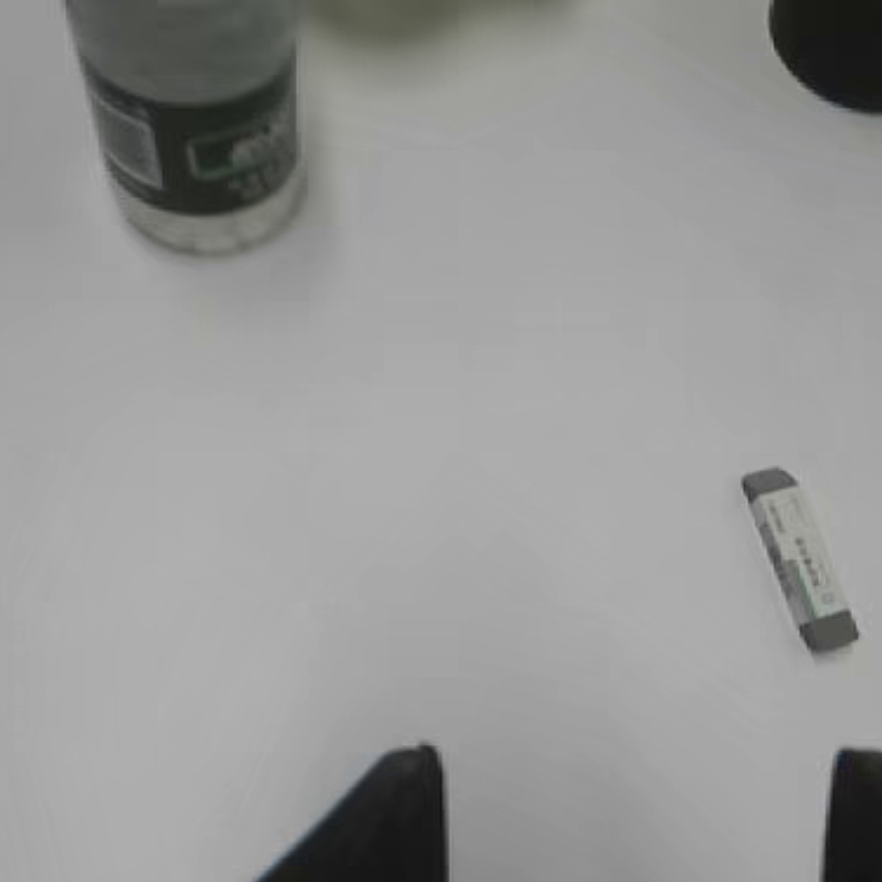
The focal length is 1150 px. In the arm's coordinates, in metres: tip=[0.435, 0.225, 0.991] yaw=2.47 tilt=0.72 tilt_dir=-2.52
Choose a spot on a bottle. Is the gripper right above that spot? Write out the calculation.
Bottle: pixel (189, 76)
Going straight down, the gripper lands at: (434, 875)
Offset right in the image: about -0.080 m
Offset up in the image: about 0.193 m
Image right, in the arm's axes = (cos(yaw), sin(yaw)) = (cos(2.47), sin(2.47)) = (-0.783, 0.622)
Image up, in the arm's axes = (-sin(yaw), cos(yaw)) = (-0.622, -0.783)
Move = offset right * image right + offset up * image up = -0.080 * (-0.783, 0.622) + 0.193 * (-0.622, -0.783) = (-0.057, -0.201) m
New position = tip + move = (0.435, 0.225) + (-0.057, -0.201) = (0.378, 0.024) m
Distance to move = sqrt((-0.057)^2 + (-0.201)^2) = 0.209 m
Lined up (within 0.02 m)? 0.209 >= 0.02, so no
